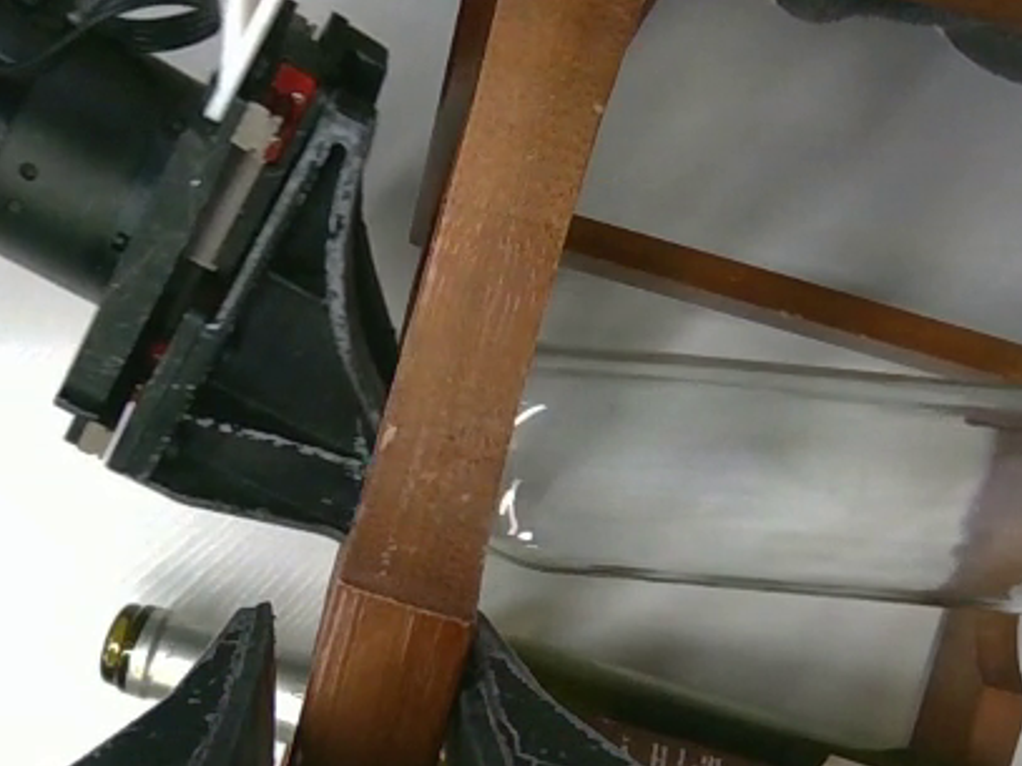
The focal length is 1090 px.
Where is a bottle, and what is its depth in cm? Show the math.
Position in the image: (699, 480)
Edge pixels: (864, 596), (882, 376)
Span in the image = sqrt((882 - 864)^2 + (596 - 376)^2) = 221 px
Real span ≈ 7.4 cm
Depth = focal length * real span / span in the image = 1090 * 7.4 / 221 = 36.5 cm
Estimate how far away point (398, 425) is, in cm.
13.1
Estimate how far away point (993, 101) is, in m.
0.37
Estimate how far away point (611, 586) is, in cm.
37.6
